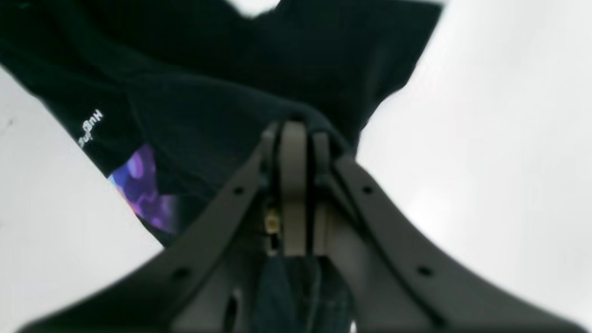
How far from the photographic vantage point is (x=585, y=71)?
273 mm

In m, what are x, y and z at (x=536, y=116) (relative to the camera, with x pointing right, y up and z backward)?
(0.218, 0.045, -0.274)

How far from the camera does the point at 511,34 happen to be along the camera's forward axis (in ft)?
0.96

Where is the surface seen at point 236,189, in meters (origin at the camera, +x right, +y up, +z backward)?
(-0.016, -0.006, -0.087)

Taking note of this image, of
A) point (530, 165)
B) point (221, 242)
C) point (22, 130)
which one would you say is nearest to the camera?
point (221, 242)

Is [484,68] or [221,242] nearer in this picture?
[221,242]

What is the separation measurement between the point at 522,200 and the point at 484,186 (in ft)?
0.11

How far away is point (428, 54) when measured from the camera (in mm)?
302

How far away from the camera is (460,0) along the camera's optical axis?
1.007 feet

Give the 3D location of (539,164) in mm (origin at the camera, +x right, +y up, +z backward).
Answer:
(215, 2, -267)

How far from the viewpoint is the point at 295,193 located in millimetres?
97

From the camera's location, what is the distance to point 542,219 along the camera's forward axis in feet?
0.85

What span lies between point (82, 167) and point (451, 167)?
1.266 feet

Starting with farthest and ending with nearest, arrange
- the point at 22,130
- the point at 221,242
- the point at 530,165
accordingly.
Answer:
the point at 22,130, the point at 530,165, the point at 221,242

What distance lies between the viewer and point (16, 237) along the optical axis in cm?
34.7

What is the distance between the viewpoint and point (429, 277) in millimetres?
55

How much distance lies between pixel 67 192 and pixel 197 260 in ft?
1.21

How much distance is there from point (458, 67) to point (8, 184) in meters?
0.51

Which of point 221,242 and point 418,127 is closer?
point 221,242

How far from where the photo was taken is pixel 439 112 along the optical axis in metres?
0.29

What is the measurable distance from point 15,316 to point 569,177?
551 mm

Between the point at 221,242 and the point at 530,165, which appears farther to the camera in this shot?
the point at 530,165

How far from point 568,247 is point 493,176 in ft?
0.26
